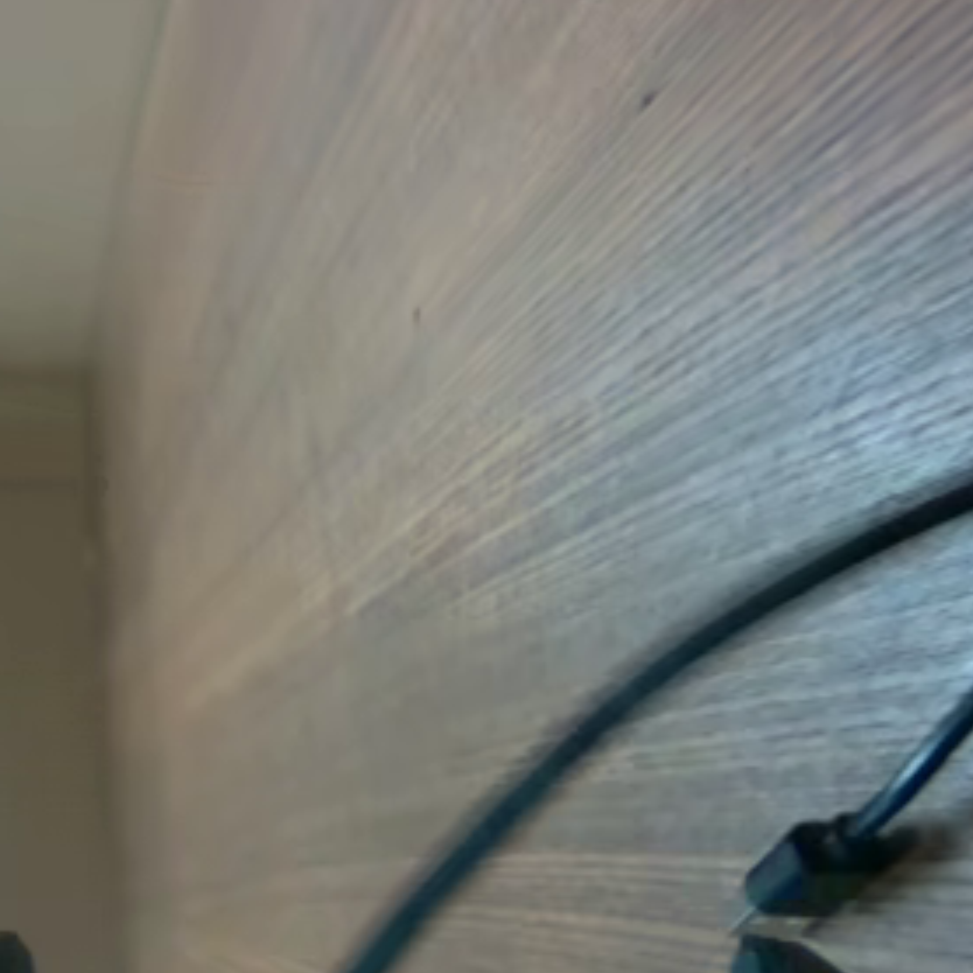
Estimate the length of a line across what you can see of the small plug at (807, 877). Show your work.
Actual size ≈ 1.3 cm
Opposite edges: (775, 845), (839, 909)
Size in pixels = √((839 − 775)² + (909 − 845)²) = 91 px
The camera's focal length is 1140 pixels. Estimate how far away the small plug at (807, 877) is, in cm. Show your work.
Depth = focal length × actual size / size in pixels = 1140 × 1.3 / 91 = 16.3 cm
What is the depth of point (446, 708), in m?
0.299
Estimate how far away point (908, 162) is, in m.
0.150
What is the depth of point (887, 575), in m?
0.157
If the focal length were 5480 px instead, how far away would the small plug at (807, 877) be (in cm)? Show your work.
Depth = focal length × actual size / size in pixels = 5480 × 1.3 / 91 = 78.3 cm
